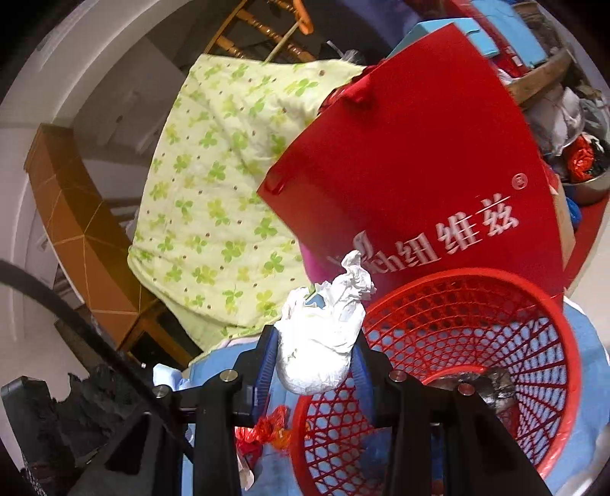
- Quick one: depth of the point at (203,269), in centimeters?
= 107.5
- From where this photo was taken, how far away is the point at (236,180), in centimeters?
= 100.3
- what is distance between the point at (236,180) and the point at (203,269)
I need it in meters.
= 0.460
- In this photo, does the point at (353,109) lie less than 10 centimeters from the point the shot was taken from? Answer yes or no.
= No.
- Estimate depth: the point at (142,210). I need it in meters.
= 1.061
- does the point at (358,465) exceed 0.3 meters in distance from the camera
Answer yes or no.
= No.
